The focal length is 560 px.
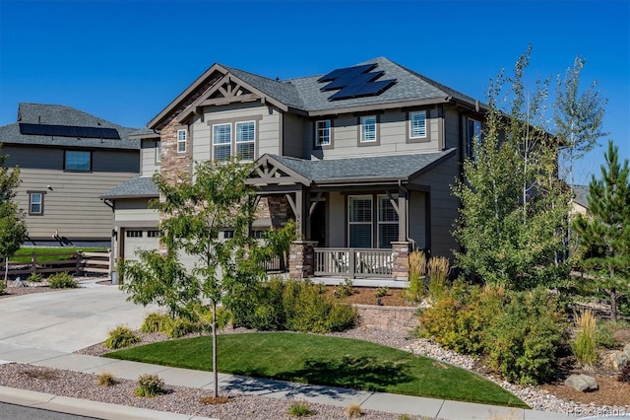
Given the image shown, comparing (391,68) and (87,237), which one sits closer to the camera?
(391,68)

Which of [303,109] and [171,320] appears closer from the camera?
[171,320]

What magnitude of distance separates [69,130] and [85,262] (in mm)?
9580

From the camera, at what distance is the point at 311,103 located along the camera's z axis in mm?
21828

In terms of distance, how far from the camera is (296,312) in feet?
44.0

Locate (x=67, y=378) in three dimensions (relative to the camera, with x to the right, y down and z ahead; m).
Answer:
(-4.50, 3.05, 10.10)

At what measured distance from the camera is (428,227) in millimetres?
18406

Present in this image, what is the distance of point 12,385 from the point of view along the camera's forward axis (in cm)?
968

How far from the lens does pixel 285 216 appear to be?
20438 millimetres

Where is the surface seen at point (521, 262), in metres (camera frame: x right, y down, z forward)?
(4.67, 1.19, 12.59)

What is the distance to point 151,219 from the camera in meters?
24.5

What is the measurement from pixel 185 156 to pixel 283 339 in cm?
1250

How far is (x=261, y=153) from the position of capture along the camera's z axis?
67.1 ft

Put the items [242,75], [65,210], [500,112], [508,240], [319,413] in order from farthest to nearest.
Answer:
[65,210] → [242,75] → [500,112] → [508,240] → [319,413]

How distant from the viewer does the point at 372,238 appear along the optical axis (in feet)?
64.0

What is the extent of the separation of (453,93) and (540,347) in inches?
575

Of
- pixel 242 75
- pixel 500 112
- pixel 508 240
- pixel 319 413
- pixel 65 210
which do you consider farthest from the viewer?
pixel 65 210

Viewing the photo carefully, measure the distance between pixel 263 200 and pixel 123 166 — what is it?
14778mm

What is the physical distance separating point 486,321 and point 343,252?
7.30m

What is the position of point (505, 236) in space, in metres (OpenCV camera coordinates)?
(4.52, 0.62, 13.20)

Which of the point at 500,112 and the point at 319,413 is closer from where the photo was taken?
the point at 319,413

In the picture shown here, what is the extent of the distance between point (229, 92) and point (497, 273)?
12357 mm

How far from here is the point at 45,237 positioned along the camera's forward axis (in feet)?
100
